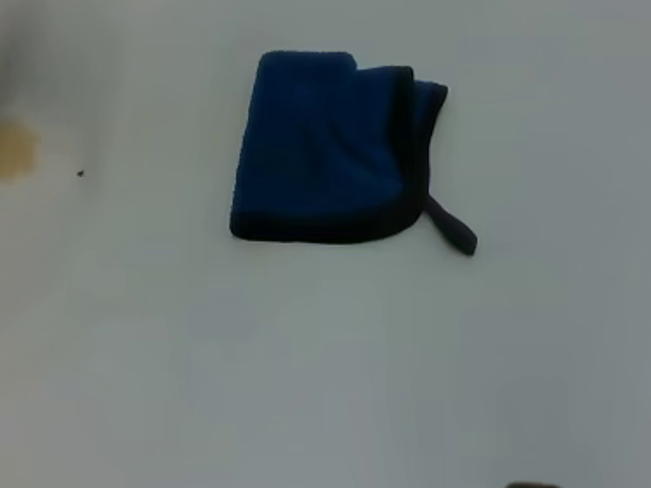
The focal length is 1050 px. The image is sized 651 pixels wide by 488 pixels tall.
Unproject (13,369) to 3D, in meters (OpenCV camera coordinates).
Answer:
(-0.155, 0.062, 0.525)

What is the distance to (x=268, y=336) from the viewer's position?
1.735 ft

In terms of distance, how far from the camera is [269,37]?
64.5 cm

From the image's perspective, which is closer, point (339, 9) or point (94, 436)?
point (94, 436)

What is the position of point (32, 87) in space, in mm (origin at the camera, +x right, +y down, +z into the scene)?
(-173, -92, 630)

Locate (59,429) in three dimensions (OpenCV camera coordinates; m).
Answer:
(-0.127, 0.089, 0.505)

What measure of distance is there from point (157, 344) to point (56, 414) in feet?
0.191

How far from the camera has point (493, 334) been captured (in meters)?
0.523

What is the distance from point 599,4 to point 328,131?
0.195 m

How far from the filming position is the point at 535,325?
20.65 inches

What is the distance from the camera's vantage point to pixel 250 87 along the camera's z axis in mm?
623

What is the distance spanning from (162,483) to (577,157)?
28.3 cm

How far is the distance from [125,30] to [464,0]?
0.684ft

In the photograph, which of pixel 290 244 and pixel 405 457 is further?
pixel 290 244

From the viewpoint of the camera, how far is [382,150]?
1.893 feet

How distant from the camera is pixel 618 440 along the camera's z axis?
489 millimetres

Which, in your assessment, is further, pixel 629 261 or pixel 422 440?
pixel 629 261

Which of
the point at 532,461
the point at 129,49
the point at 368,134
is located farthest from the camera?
the point at 129,49

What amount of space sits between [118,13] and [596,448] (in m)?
0.389

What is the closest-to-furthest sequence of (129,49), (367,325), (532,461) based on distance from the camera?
(532,461)
(367,325)
(129,49)

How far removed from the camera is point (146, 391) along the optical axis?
515 millimetres

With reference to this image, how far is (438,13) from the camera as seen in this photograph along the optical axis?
650mm

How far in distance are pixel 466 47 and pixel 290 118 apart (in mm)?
121
